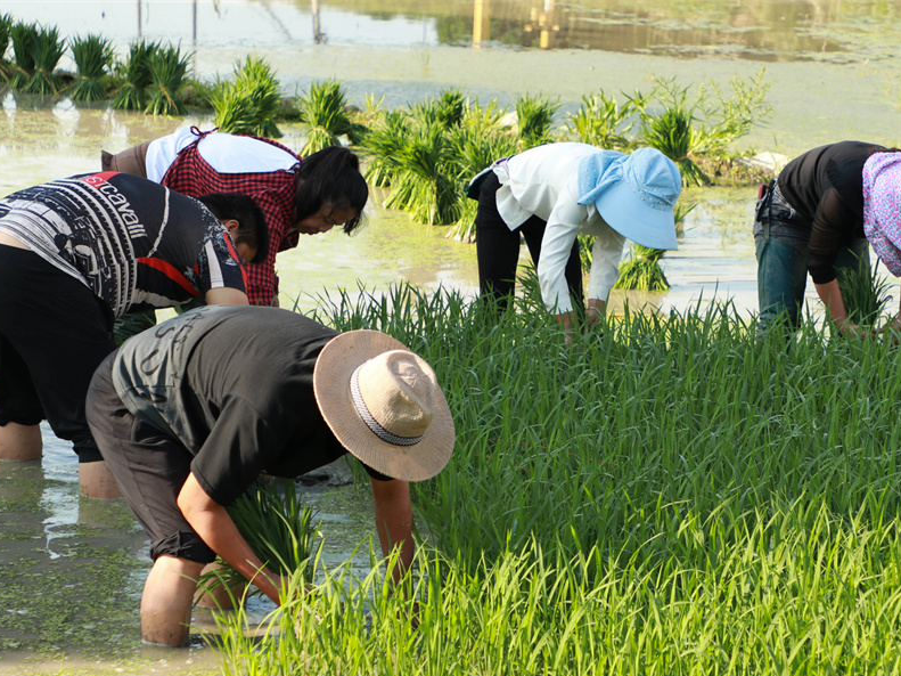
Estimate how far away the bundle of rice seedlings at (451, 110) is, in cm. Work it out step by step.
Endpoints: (449, 88), (449, 128)
Actual size ≈ 31.3 cm
Size in the image = 128 - 88 = 40 px
Focal length ≈ 2210 px
Depth = focal length × actual size / size in the image = 2210 × 31.3 / 40 = 1729.3 cm
